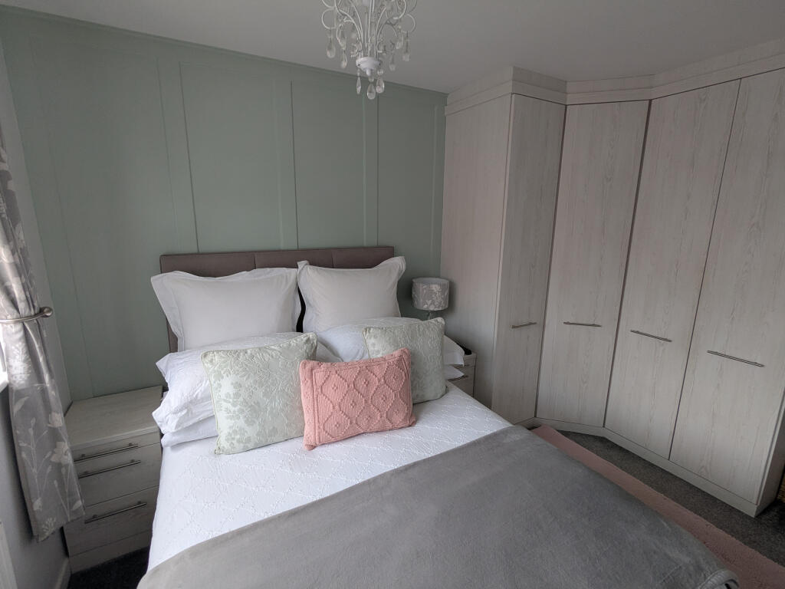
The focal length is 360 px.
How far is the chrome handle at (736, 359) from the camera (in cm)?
193.5
